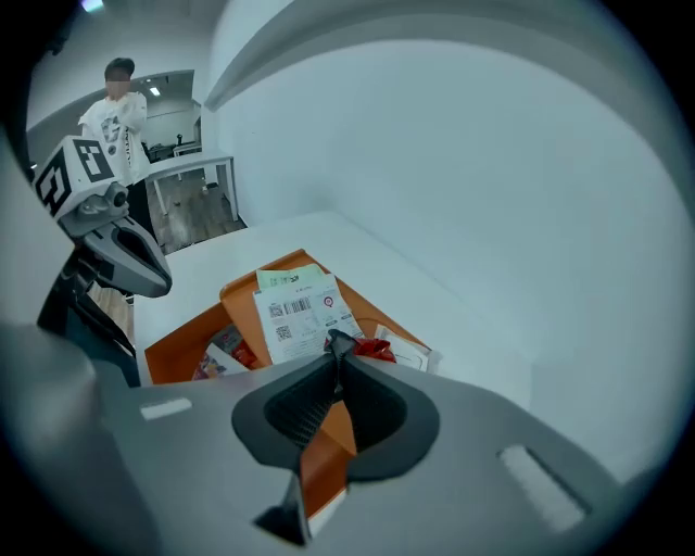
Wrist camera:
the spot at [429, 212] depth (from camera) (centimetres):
36
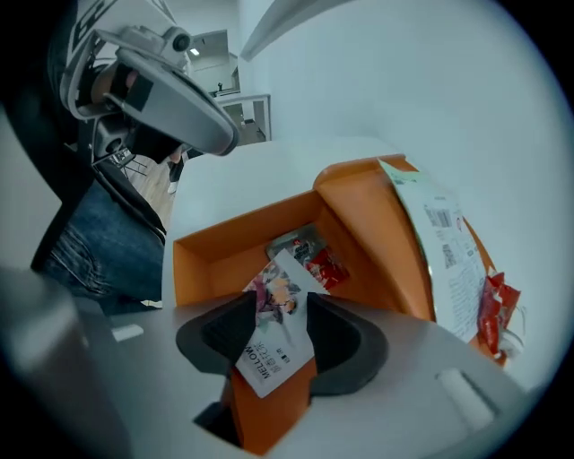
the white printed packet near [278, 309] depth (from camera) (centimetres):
10
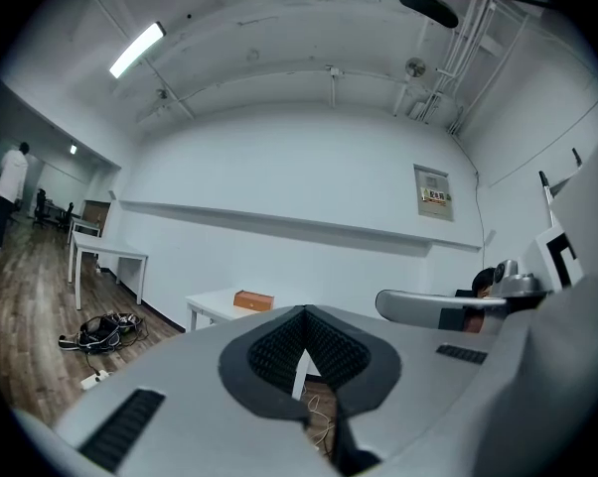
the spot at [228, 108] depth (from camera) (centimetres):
185
